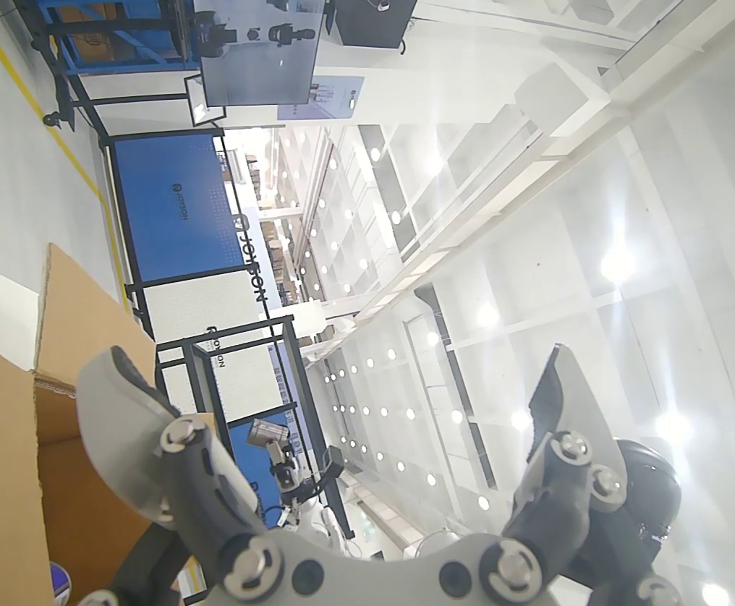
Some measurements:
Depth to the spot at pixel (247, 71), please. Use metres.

2.518 m

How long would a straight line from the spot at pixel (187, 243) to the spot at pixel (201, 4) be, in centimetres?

189.1 cm

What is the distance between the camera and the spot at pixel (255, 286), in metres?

3.498 m

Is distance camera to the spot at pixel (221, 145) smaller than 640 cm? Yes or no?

yes

